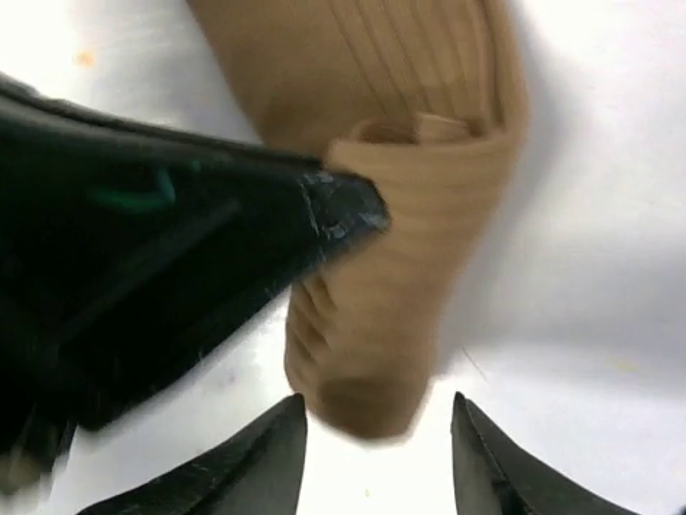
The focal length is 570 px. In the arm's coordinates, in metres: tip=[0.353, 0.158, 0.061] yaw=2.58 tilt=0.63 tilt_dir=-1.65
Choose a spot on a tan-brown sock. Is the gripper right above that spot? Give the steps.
Tan-brown sock: at (403, 92)
Going straight down, the gripper lands at: (397, 389)
Gap right in the picture: about -0.006 m
Gap up in the picture: about 0.081 m
Picture right, in the arm's axes = (cos(yaw), sin(yaw)) = (cos(2.58), sin(2.58)) = (-0.846, 0.533)
Picture up, in the arm's axes = (-sin(yaw), cos(yaw)) = (-0.533, -0.846)
Move = gap right * picture right + gap up * picture up = -0.006 * (-0.846, 0.533) + 0.081 * (-0.533, -0.846) = (-0.038, -0.072) m
New position = tip + move = (0.353, 0.158) + (-0.038, -0.072) = (0.315, 0.086) m
Distance to move = sqrt((-0.038)^2 + (-0.072)^2) = 0.081 m
Lined up (within 0.02 m)? 0.081 >= 0.02, so no
